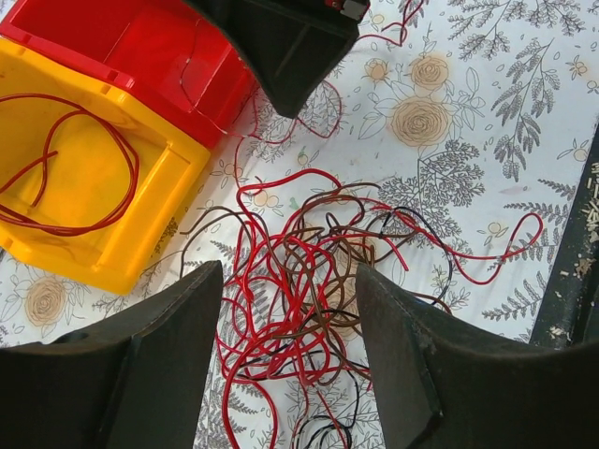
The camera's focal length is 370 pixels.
Q1. If the yellow bin at 88,172 were shoved to the right across the picture, would it head toward the middle or the edge? Format: JSON
A1. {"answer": "the middle"}

Q2. Where, left or right, would the yellow bin at 88,172 be in a left-right mirrored copy of the picture? Format: JSON
A2. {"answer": "right"}

